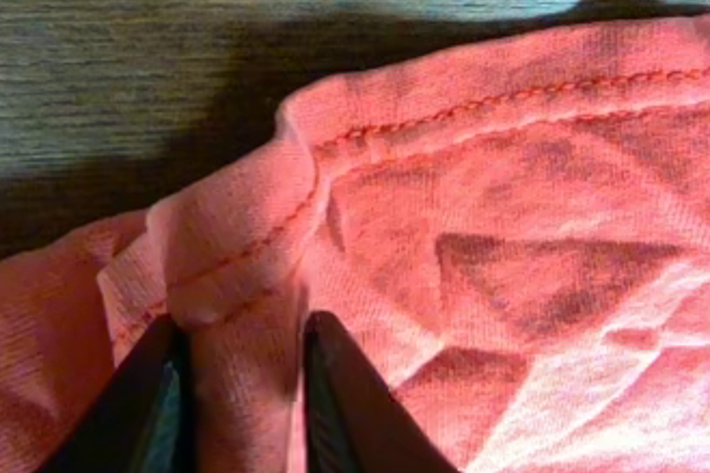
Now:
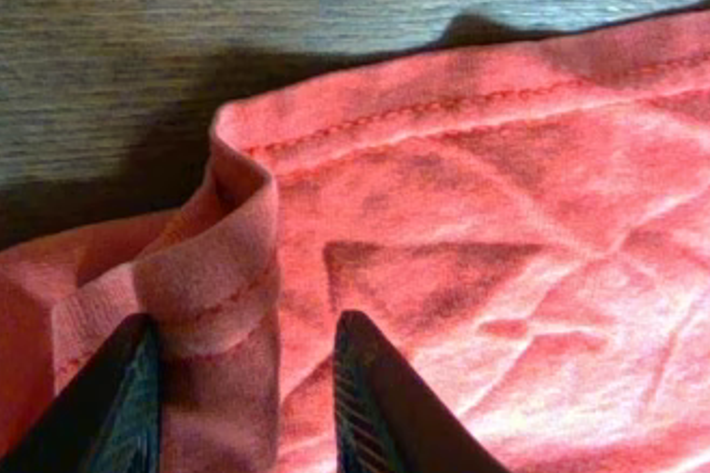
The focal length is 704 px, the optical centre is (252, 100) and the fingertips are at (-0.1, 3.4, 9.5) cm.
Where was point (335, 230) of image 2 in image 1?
[450, 221]
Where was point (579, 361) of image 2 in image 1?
out of view
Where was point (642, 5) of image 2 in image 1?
out of view
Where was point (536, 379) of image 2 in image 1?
[662, 395]
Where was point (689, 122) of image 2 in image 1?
out of view
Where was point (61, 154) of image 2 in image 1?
[152, 125]
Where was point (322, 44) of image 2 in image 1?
[445, 12]
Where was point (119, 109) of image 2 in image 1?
[218, 77]
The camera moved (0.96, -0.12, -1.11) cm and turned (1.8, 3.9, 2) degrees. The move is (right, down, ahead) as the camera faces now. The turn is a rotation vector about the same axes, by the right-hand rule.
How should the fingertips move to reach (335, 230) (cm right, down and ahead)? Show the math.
Same point in image 1: (450, 221)
Lens distortion: small
With the camera's turn undone = (450, 221) rotated by (-1.8, -3.9, -2) degrees = (405, 236)
Disparity in x = 405 - 335 = 70 px
Pixels from centre = 405 - 252 = 153 px
Depth = (focal length * move right - pixels from centre * move ahead) / disparity = (704 * 0.96 - 153 * (-1.11)) / 70 = (675.84 - (-169.83)) / 70 = 845.67 / 70 = 12.1 cm
Right of the camera = (x - centre x) * depth / focal length = (335 - 252) * 12.1 / 704 = 1.4 cm
Down from the camera = (y - centre y) * depth / focal length = (230 - 100) * 12.1 / 704 = 2.2 cm
Offset = (right, down, depth) - fingertips = (1.4, 2.2, 12.1) - (-0.1, 3.4, 9.5) = (1.5, -1.2, 2.6) cm
Between the fingers? no
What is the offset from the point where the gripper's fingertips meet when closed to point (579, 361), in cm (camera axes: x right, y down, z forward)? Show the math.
Same point in image 1: out of view, so can't triangulate
Estimated depth ~ 13.5 cm
Right of the camera = (x - centre x) * depth / focal length = (579 - 252) * 13.5 / 704 = 6.3 cm
Down from the camera = (y - centre y) * depth / focal length = (361 - 100) * 13.5 / 704 = 5.0 cm
Offset = (right, down, depth) - fingertips = (6.3, 5.0, 13.5) - (-0.1, 3.4, 9.5) = (6.4, 1.6, 4.0) cm
Between the fingers? no
